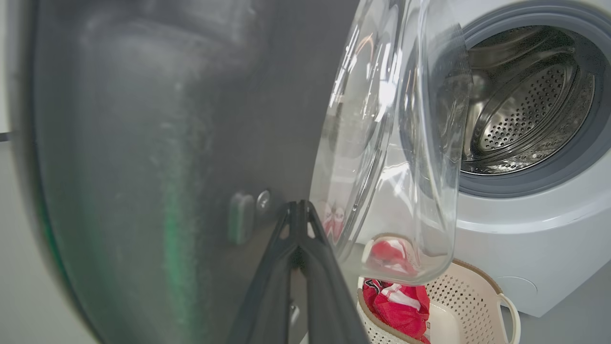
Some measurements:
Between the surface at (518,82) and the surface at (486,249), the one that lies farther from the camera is the surface at (518,82).
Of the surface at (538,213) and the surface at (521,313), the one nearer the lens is the surface at (538,213).
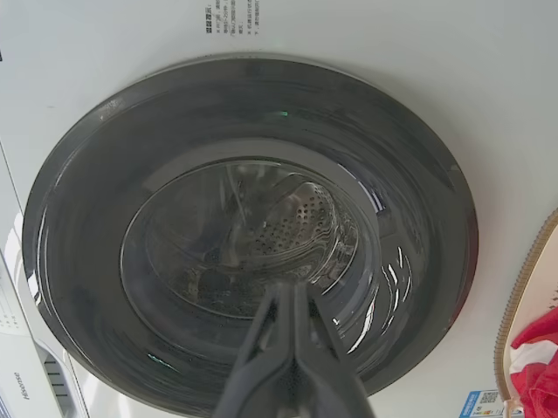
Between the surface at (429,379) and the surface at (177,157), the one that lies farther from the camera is the surface at (429,379).
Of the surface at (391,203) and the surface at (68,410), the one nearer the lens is the surface at (391,203).
